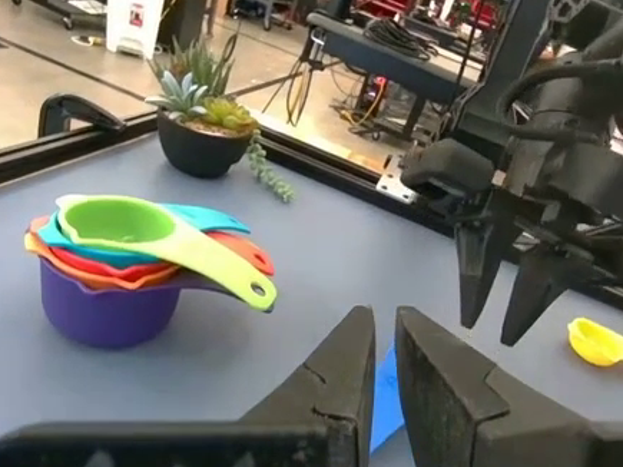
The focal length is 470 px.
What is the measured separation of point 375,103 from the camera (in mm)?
3802

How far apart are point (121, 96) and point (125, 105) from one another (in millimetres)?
134

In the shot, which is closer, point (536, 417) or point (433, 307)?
point (536, 417)

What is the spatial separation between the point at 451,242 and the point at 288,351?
12.50 inches

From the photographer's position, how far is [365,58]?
0.99m

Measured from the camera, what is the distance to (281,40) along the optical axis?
5480 millimetres

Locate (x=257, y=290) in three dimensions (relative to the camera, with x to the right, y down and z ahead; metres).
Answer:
(-0.032, 0.034, 0.282)

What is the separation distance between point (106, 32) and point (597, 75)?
14.090 feet

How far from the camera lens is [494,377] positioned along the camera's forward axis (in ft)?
0.22

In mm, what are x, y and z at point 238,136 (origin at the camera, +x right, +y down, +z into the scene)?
(-75, -100, 493)

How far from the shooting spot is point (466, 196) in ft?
0.97

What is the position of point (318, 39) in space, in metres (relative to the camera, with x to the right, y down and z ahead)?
(0.018, -0.434, 1.050)

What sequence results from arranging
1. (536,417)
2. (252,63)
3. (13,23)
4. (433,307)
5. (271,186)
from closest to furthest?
1. (536,417)
2. (433,307)
3. (271,186)
4. (13,23)
5. (252,63)

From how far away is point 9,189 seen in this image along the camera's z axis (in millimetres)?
398

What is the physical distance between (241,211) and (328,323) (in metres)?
0.17

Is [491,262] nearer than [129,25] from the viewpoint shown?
Yes

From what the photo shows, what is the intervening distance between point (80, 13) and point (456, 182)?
4.50m

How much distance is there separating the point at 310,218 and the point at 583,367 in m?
0.31

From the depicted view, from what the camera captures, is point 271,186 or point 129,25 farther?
point 129,25

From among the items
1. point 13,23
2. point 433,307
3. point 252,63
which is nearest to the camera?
point 433,307

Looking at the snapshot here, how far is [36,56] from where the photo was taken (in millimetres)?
3296

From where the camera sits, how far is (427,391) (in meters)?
0.07

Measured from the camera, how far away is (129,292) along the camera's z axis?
10.45 inches
